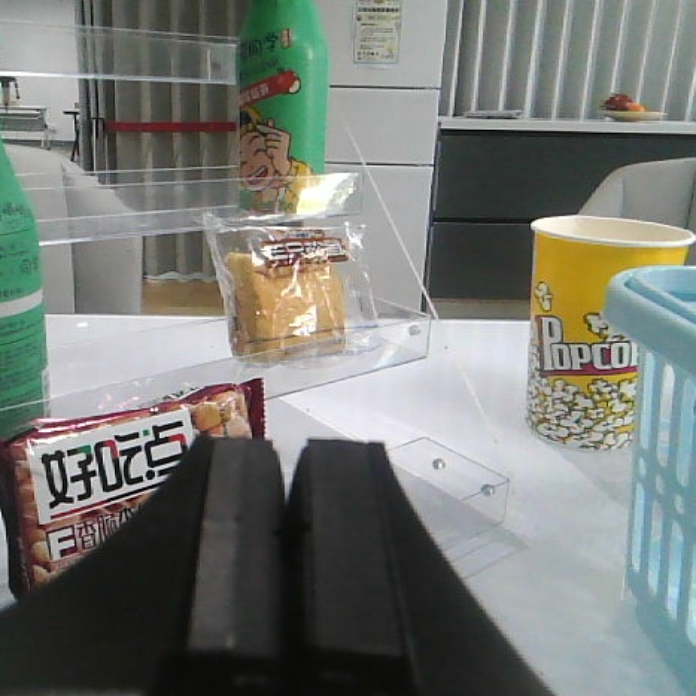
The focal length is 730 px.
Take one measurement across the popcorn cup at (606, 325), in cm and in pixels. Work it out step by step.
Real size ≈ 20.1 cm
Endpoints: (597, 450), (614, 218)
Apparent size = √((614 − 597)² + (450 − 218)²) = 233 px
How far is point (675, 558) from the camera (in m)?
0.361
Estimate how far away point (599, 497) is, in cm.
53.6
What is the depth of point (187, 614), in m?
0.072
